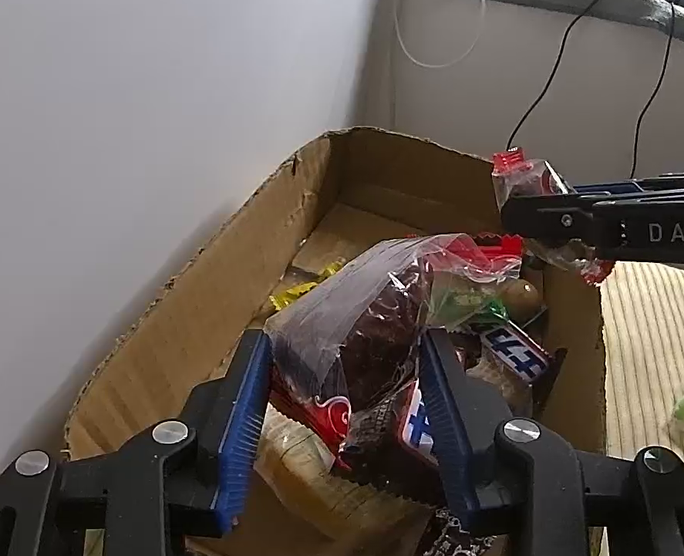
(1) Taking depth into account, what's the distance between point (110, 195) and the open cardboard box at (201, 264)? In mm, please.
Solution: 48
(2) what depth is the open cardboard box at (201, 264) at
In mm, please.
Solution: 193
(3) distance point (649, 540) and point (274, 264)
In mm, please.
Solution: 226
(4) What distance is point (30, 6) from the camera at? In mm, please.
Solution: 91
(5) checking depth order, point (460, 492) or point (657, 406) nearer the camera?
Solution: point (460, 492)
